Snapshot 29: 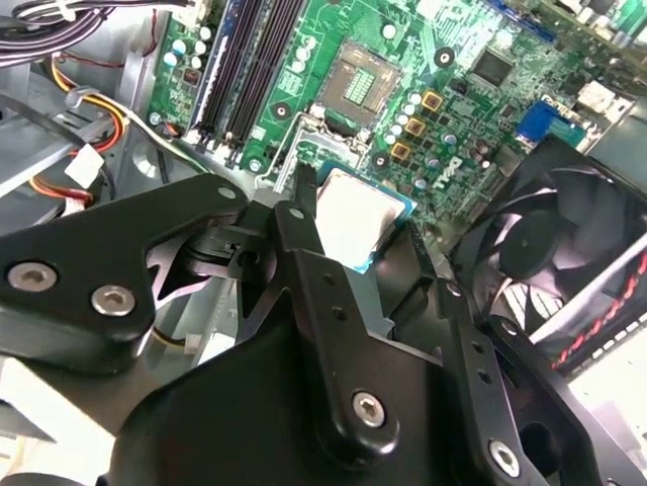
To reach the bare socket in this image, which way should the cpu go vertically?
Up

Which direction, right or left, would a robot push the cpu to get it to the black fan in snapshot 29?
Right

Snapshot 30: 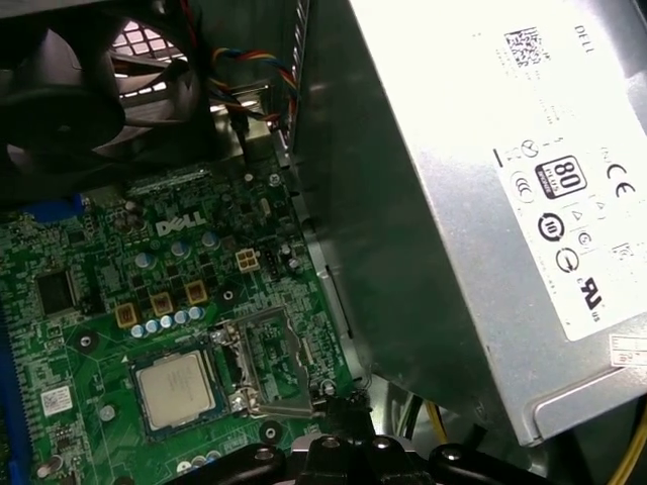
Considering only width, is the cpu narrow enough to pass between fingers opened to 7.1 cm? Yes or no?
Yes

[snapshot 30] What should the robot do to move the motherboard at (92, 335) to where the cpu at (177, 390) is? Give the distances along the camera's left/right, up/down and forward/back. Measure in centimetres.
Right: 4.6 cm, down: 2.7 cm and back: 0.5 cm

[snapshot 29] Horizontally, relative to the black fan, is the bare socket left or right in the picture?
Left

